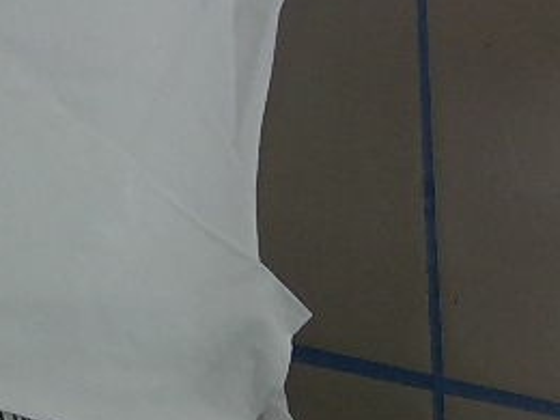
Depth estimate for the spot at <164, 117>, please. Answer in a sentence. -> The depth is 21.1 inches.
Kindly provide the distance between the spot at <229, 300> and the spot at <238, 212>. Tell me briefly. -> ~2.1 inches
What distance is the spot at <238, 212> from the camera at? Answer in a sentence. -> I'd say 21.8 inches.
Out of the spot at <552, 126> and the spot at <229, 300>, which is closer in? Tell me briefly. -> Should be the spot at <229, 300>.
does the spot at <24, 173> sit closer to the lens than the spot at <390, 395> does
Write 1 for yes and 0 for no. -> 1
Checking: how far is the spot at <440, 138> from my camera right now? Answer in a sentence. -> I'd say 28.0 inches.
